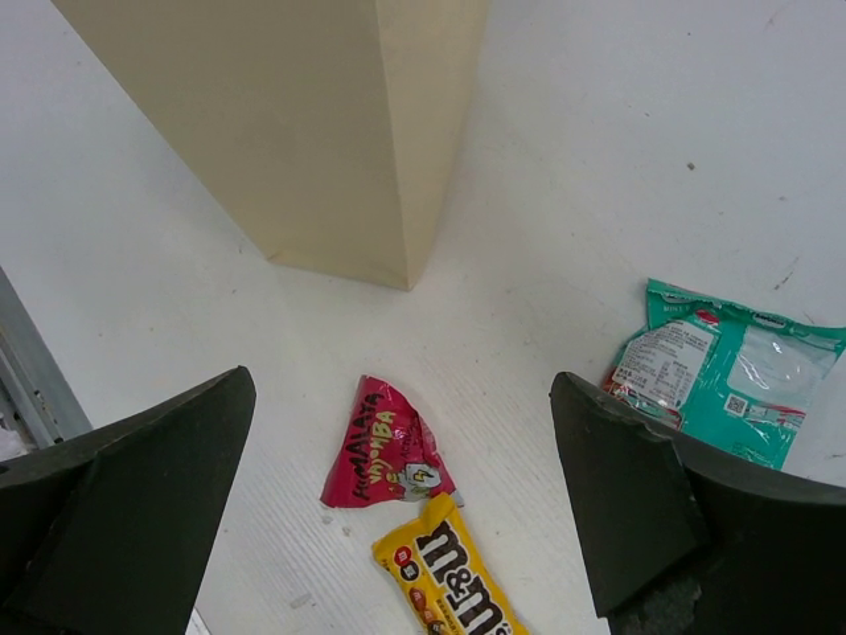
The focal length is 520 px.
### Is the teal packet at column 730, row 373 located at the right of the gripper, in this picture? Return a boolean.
True

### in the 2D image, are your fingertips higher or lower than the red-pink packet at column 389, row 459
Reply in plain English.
The fingertips are higher in the 2D image.

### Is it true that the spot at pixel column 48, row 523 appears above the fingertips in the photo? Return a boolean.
False.

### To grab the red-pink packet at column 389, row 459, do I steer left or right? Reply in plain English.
The red-pink packet at column 389, row 459 is positioned to the gripper's left.

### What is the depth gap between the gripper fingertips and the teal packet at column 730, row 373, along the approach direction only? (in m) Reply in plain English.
The forward distance from the fingertips along the gripper's axis to the teal packet at column 730, row 373 is 0.112 metres.

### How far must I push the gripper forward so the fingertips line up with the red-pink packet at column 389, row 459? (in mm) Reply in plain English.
Projected onto the approach axis, the distance from the fingertips to the red-pink packet at column 389, row 459 comes to 60 millimetres.

